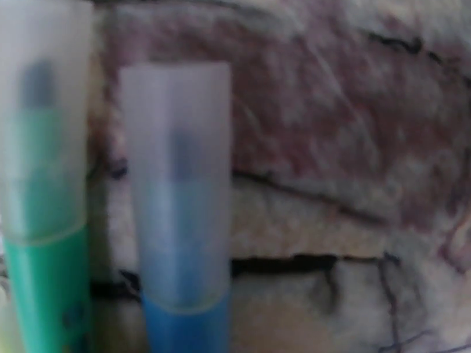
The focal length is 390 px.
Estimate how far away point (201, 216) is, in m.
0.054
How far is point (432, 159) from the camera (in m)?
0.061
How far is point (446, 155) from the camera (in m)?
0.060
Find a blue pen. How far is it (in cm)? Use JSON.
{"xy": [178, 107], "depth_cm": 4.9}
